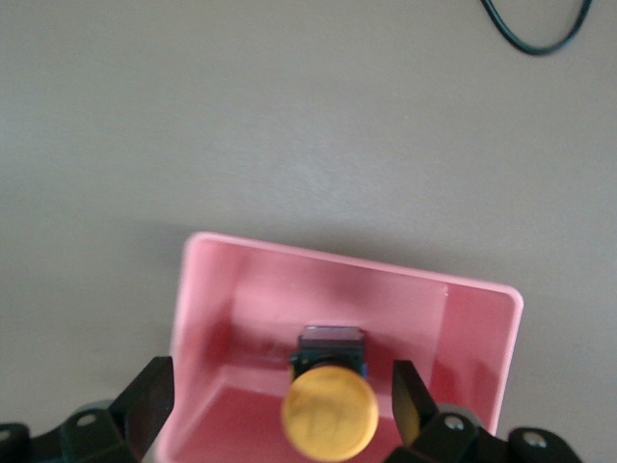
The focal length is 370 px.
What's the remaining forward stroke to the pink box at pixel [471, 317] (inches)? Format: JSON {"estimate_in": 1.2}
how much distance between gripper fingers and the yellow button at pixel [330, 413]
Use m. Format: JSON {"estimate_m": 0.027}
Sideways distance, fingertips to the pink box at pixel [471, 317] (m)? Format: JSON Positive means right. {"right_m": 0.095}
